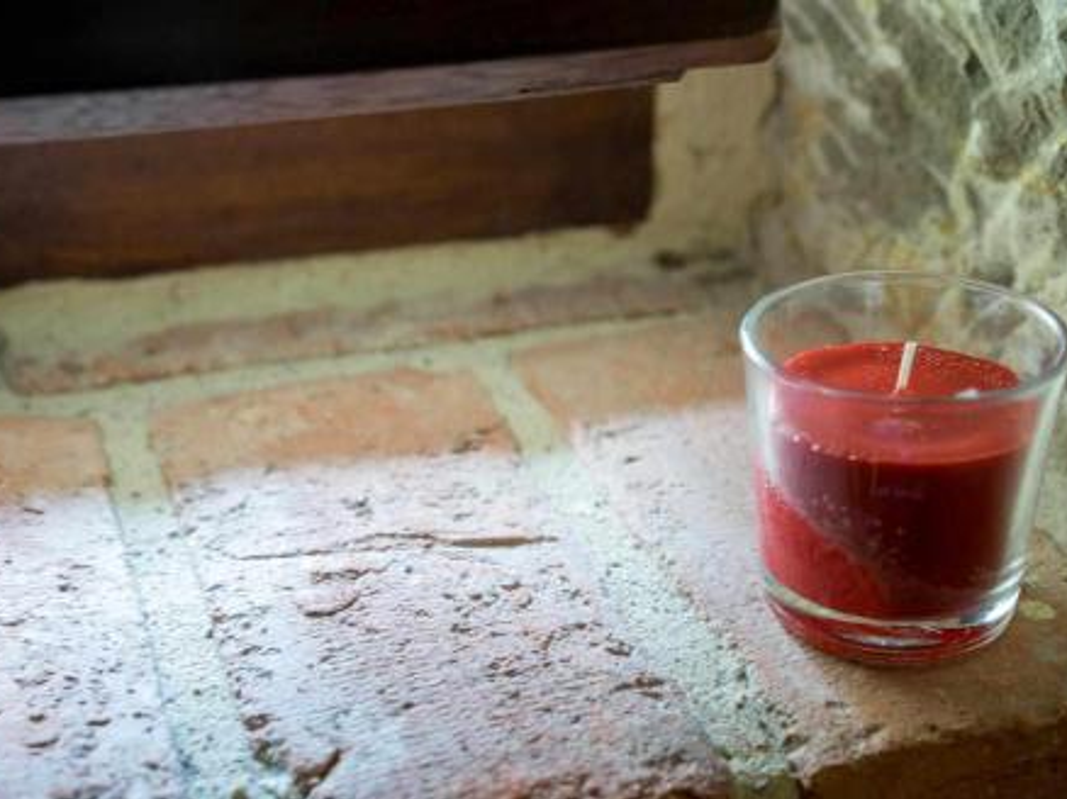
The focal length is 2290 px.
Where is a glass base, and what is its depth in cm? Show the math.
Position in the image: (890, 632)
Edges: (783, 624), (1000, 634)
Span in pixels = sqrt((1000 - 783)^2 + (634 - 624)^2) = 217 px
Actual span: about 5.0 cm
Distance from the camera = focal length * actual span / span in pixels = 2290 * 5.0 / 217 = 52.8 cm
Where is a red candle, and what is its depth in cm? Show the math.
Position in the image: (892, 481)
Edges: (853, 615), (931, 347)
Span in pixels = sqrt((931 - 853)^2 + (615 - 347)^2) = 279 px
Actual span: about 6.2 cm
Distance from the camera = focal length * actual span / span in pixels = 2290 * 6.2 / 279 = 50.9 cm
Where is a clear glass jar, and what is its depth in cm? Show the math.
Position in the image: (897, 454)
Edges: (887, 663), (912, 274)
Span in pixels = sqrt((912 - 887)^2 + (663 - 274)^2) = 390 px
Actual span: about 8.8 cm
Distance from the camera = focal length * actual span / span in pixels = 2290 * 8.8 / 390 = 51.7 cm
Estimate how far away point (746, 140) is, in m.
0.70
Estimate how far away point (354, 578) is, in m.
0.56
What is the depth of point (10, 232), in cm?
65.0
